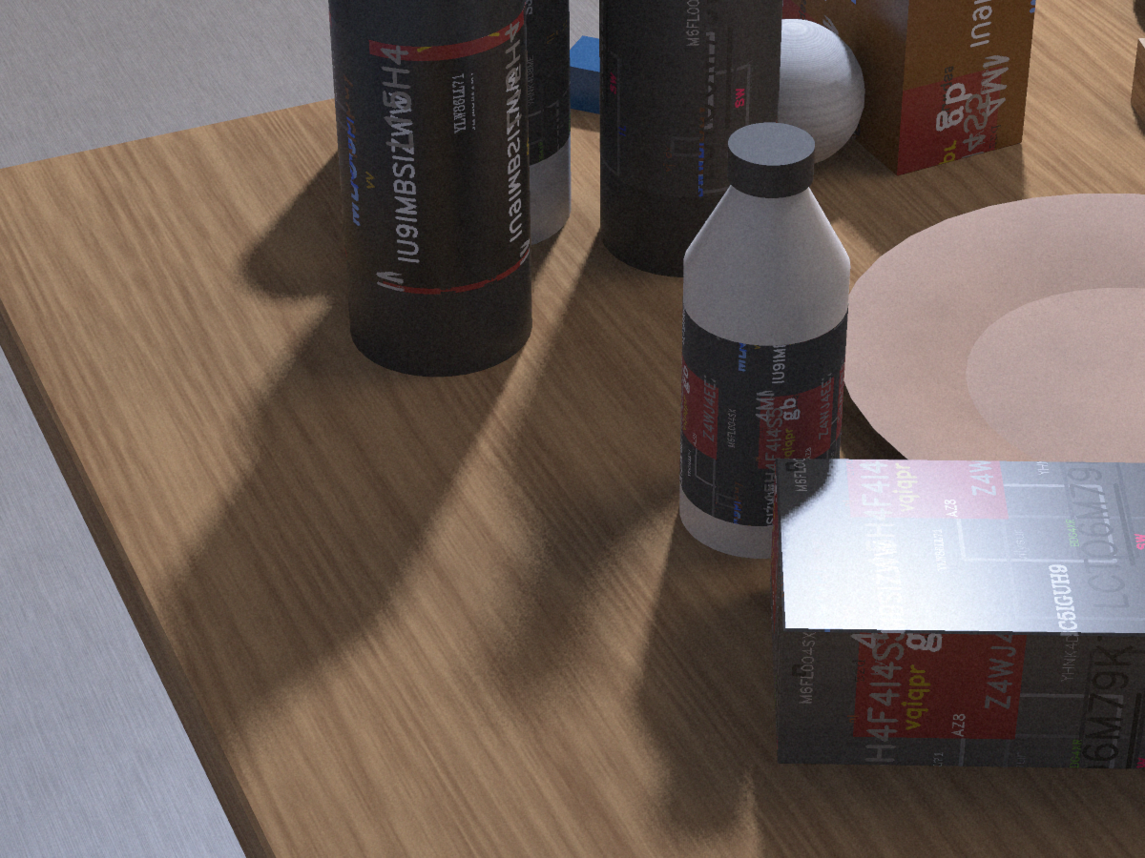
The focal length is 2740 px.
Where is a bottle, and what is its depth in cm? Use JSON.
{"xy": [759, 340], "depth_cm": 96.0}
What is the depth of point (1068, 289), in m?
1.156
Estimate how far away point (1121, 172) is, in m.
1.244
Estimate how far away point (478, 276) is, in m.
1.091
